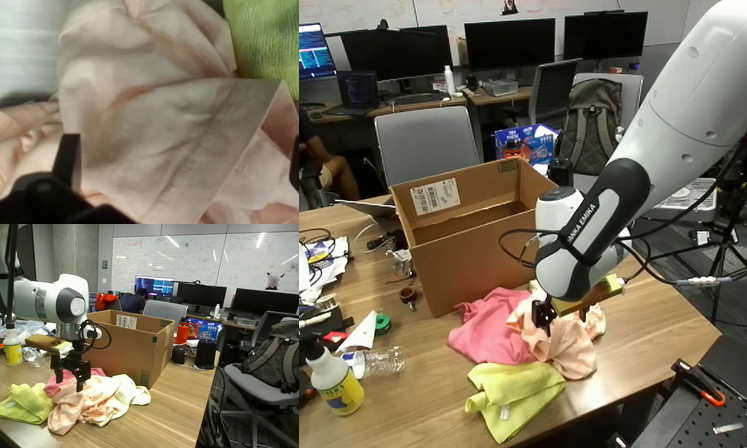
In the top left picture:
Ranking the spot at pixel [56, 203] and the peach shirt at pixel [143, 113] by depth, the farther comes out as the peach shirt at pixel [143, 113].
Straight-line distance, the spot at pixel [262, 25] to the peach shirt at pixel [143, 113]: 9.0 cm.
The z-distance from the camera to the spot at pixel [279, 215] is 22.6 cm.
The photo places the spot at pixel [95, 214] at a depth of 9.4 cm.
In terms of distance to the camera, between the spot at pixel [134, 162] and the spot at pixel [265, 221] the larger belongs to the spot at pixel [265, 221].
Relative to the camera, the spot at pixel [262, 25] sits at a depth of 23.2 cm.
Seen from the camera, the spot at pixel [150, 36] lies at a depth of 21.9 cm.
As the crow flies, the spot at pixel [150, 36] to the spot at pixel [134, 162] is 7.1 cm.
